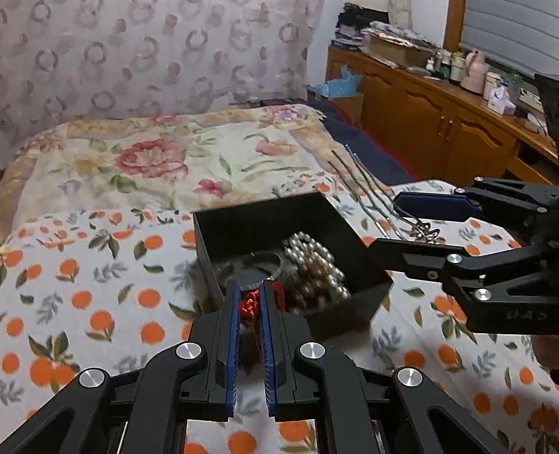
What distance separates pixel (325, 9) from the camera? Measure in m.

1.838 m

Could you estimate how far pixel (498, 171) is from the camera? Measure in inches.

45.1 in

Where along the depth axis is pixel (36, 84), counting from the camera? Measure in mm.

1352 mm

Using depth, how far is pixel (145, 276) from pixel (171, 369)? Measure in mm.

229 mm

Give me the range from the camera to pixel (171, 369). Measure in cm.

7.1 cm

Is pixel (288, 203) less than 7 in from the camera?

no

